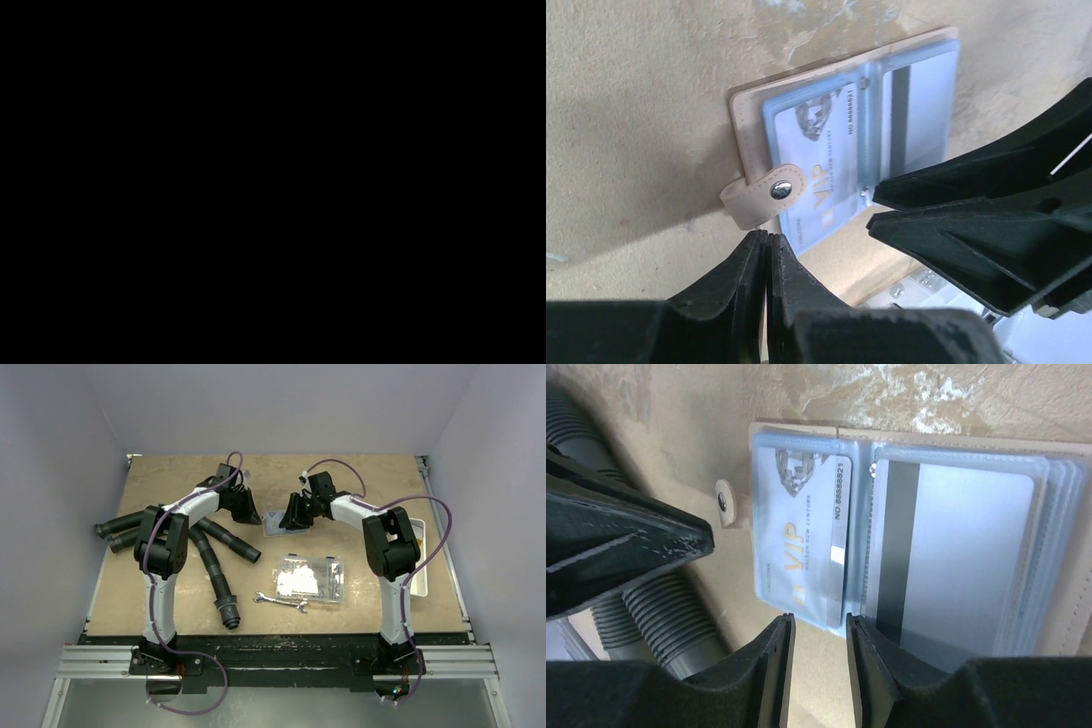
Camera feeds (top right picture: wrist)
- Say which of the striped card located at 924,99 and the tan snap strap located at 765,195 is closer to the gripper's fingertips.
= tan snap strap
- how far ahead of the gripper tips is the VIP card located at 814,159 along its axis
I need it in cm. Leave out the unit.
= 4.2
- Gripper aimed at the VIP card located at 814,159, within 4 centimeters?
= Yes.
